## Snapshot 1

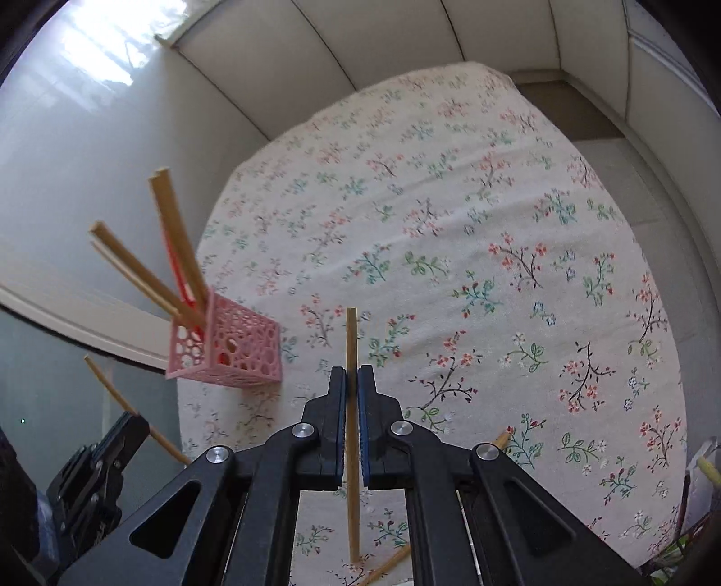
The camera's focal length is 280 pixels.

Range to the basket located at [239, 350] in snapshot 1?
About 23.7 cm from the camera.
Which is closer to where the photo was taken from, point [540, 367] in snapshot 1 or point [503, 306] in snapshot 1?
The nearer one is point [540, 367] in snapshot 1.
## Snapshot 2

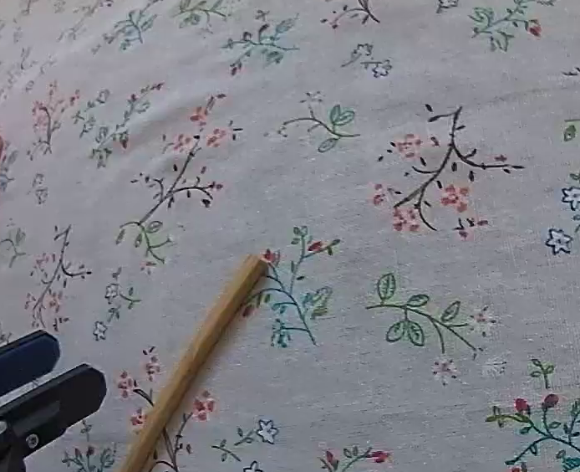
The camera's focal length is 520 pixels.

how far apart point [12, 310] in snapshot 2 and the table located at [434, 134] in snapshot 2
Best guess: 24.5 cm.
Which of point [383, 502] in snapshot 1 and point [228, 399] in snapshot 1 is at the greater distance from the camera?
I think point [228, 399] in snapshot 1.
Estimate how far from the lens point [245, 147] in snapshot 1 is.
It's roughly 81.4 cm from the lens.
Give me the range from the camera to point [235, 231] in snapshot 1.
About 43.7 cm.
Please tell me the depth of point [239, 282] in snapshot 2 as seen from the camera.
20.5 cm from the camera.
